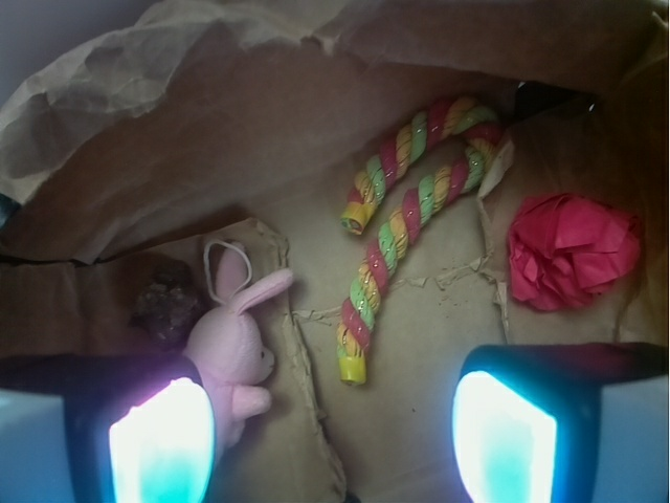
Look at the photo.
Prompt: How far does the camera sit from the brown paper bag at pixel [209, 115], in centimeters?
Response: It's 13.3 cm away.

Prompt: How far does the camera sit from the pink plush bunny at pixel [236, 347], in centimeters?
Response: It's 15.4 cm away.

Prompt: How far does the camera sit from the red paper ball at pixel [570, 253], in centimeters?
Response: It's 13.9 cm away.

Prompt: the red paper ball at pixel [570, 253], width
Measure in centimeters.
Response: 5.3 cm or so.

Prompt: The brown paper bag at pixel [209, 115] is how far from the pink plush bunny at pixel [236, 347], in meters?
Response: It comes to 0.098 m.

